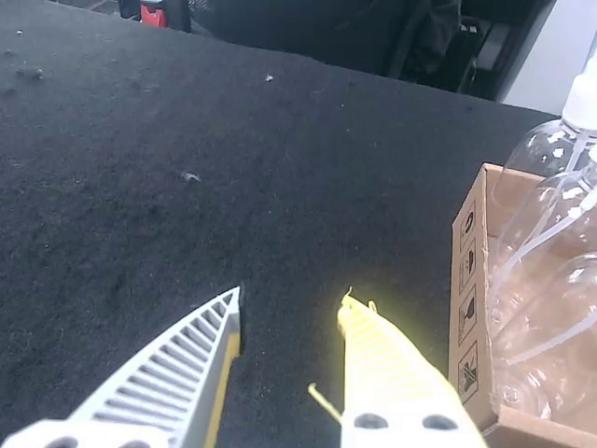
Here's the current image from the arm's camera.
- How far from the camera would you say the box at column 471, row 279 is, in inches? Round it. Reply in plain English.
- Seen from the camera, the box at column 471, row 279 lies at a depth of 9 inches.
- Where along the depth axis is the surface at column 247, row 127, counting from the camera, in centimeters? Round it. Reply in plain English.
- The surface at column 247, row 127 is at a depth of 35 centimeters.
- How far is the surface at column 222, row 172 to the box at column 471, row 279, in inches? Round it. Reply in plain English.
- The straight-line distance between the surface at column 222, row 172 and the box at column 471, row 279 is 7 inches.
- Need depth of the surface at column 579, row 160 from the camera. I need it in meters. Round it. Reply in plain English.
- In this image, the depth of the surface at column 579, row 160 is roughly 0.19 meters.
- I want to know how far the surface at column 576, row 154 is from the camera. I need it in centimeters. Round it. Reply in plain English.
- The z-distance from the camera to the surface at column 576, row 154 is 19 centimeters.
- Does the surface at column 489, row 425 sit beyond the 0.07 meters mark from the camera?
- Yep.
